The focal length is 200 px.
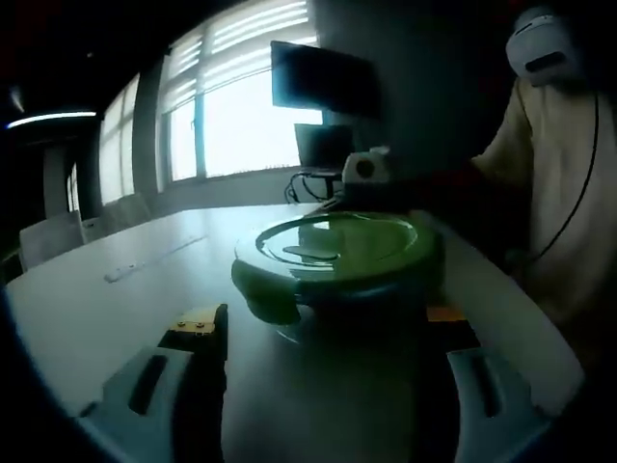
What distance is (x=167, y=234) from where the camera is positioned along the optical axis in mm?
493

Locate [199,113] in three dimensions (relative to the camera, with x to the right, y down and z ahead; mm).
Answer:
(-1055, -970, 1447)

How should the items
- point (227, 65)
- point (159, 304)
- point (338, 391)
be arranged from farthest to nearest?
point (227, 65) → point (159, 304) → point (338, 391)

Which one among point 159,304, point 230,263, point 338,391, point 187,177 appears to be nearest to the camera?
point 338,391

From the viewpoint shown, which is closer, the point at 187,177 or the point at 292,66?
the point at 292,66

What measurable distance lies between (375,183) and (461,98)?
42.35 inches

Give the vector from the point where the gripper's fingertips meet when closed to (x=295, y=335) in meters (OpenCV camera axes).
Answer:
(-0.014, 0.044, 0.024)

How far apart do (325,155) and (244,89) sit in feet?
3.342

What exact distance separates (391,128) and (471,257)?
39.46 inches

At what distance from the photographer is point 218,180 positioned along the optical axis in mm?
1510

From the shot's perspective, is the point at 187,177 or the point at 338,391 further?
the point at 187,177

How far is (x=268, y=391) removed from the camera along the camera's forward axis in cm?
9.3

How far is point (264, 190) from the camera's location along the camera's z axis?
4.716ft

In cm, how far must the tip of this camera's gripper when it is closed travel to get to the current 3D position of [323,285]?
3.8

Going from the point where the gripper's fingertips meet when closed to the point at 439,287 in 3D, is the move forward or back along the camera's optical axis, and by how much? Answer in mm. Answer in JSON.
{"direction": "forward", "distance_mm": 60}

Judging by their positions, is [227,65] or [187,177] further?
[187,177]

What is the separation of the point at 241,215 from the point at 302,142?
444 millimetres

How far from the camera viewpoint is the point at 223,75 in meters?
1.296

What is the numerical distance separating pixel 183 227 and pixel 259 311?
61.9cm

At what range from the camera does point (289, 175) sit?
4.522ft

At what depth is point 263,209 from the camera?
788mm

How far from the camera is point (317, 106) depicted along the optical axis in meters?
0.833

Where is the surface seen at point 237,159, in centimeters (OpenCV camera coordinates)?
(-61.3, -47.8, 148.1)

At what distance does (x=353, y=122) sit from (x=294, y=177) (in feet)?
1.707

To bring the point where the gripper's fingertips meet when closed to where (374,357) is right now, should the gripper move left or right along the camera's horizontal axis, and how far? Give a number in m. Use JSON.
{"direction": "right", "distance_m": 0.045}

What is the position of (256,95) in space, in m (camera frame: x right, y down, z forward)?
(-0.448, -0.953, 1.312)

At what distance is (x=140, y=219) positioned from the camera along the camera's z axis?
0.971 meters
